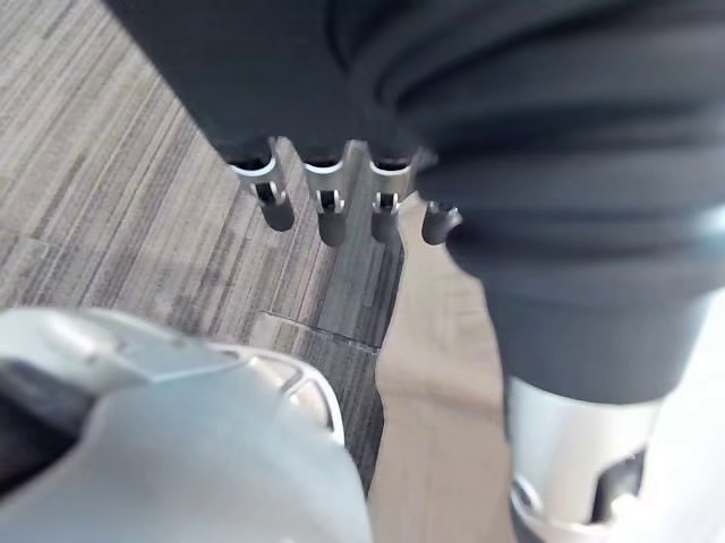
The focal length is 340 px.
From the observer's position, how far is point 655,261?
1.72 inches

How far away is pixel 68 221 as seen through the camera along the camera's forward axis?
46.0 cm

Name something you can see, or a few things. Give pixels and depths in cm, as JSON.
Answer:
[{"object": "grey floor", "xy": [113, 170], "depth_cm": 49.1}]

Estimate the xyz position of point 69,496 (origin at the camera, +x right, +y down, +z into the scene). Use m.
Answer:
(-0.109, 0.077, 0.122)

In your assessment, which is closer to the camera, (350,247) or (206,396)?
(206,396)

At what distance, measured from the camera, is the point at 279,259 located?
57.0 cm

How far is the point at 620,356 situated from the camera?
0.053 metres

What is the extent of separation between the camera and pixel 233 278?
1.758 feet

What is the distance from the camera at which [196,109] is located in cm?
7.4

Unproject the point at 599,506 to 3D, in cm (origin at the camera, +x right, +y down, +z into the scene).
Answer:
(4.4, 4.3, 6.5)

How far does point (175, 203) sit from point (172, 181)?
0.034 m

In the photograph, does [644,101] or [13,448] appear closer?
[644,101]

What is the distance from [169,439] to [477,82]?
17.7 cm

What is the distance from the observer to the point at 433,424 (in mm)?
332

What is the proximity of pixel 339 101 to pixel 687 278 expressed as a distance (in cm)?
6.1

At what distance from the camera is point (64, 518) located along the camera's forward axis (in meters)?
0.117

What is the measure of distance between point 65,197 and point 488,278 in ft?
1.992
